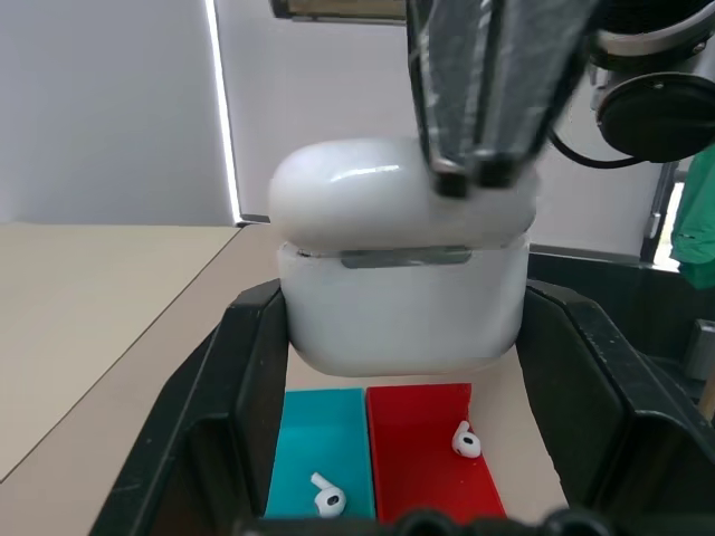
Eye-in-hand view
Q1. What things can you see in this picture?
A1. I can see a white earbud case, two white earbuds, a teal tray, a red tray, black gripper jaws and some green fabric.

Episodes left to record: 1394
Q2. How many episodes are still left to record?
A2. There are 1394 episodes left to record.

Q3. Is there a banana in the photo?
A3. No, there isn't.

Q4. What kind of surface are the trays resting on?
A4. They are resting on a flat, light beige surface.

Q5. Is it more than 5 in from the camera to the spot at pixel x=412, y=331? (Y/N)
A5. N

